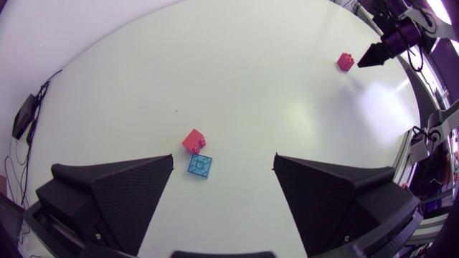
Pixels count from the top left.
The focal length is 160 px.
The breadth of the blue brick located at <199, 166> is about 3 cm.
The direct distance between the blue brick located at <199, 166> and the larger red brick located at <345, 61> works out to 43 cm.
Depth-wise, of the blue brick located at <199, 166> and the larger red brick located at <345, 61>, the nearer is the blue brick.
